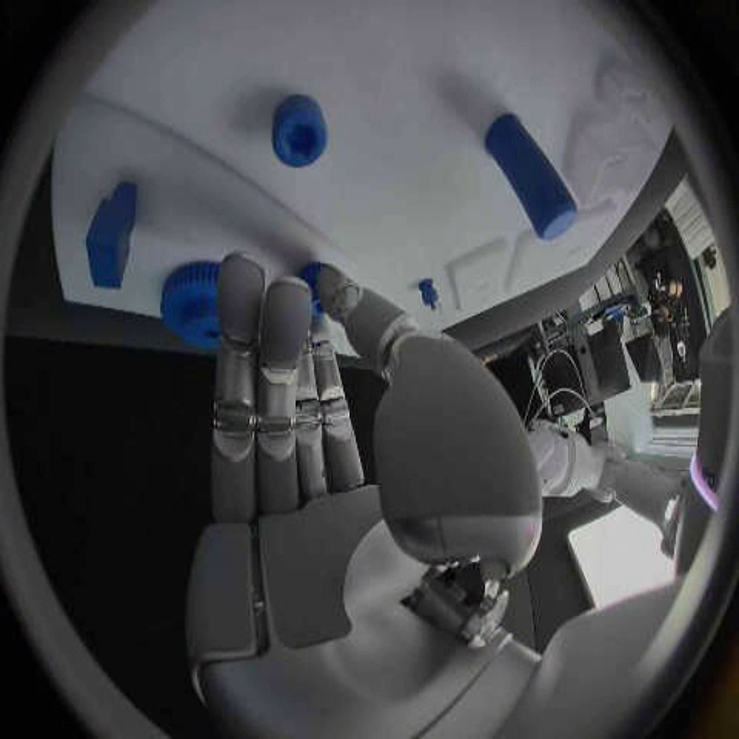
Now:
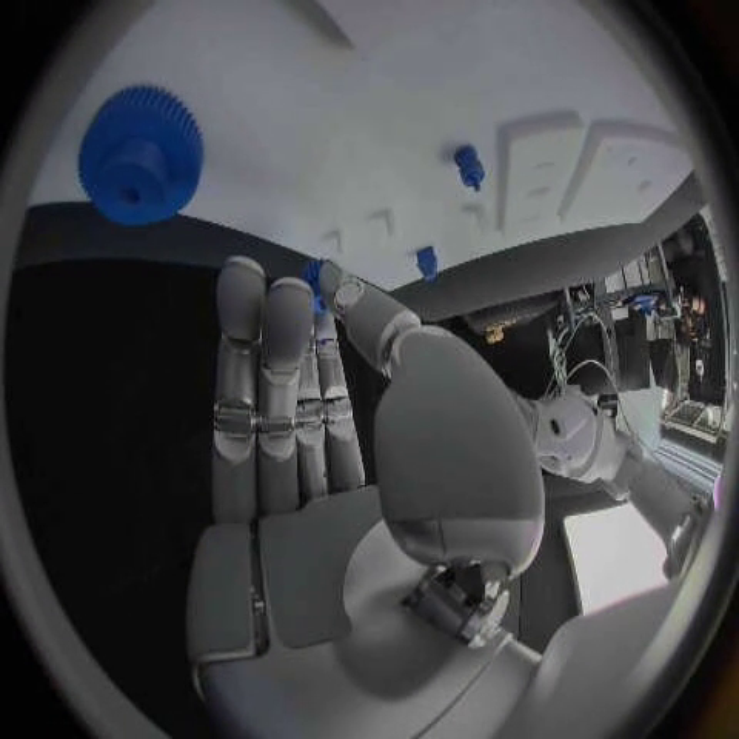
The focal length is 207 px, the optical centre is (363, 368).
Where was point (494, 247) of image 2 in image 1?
[458, 319]
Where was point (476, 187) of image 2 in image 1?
[433, 306]
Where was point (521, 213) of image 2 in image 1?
[474, 297]
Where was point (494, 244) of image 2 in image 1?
[458, 317]
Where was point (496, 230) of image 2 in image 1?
[456, 311]
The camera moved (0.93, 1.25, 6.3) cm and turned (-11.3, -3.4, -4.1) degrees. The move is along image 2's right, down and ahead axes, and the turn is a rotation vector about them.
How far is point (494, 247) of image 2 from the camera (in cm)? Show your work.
Same point in image 1: (458, 319)
Lens distortion: too large to triangulate
Depth ≈ 20.0 cm
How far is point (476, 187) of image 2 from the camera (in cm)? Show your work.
Same point in image 1: (433, 306)
Lens distortion: too large to triangulate
Depth ≈ 8.9 cm
